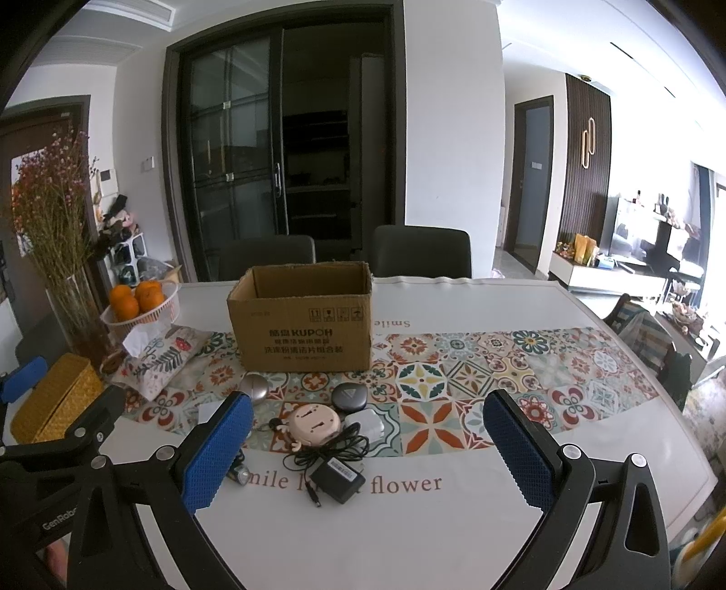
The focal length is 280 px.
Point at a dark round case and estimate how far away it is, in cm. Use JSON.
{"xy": [348, 396], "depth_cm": 40.3}
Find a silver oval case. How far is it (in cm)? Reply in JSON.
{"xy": [254, 387], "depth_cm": 41.1}
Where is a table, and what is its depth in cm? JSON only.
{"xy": [499, 522], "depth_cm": 23.7}
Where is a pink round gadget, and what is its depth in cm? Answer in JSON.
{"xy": [315, 425], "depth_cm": 34.6}
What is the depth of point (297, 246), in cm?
86.9
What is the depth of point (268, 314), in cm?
40.9
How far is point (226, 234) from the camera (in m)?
1.698
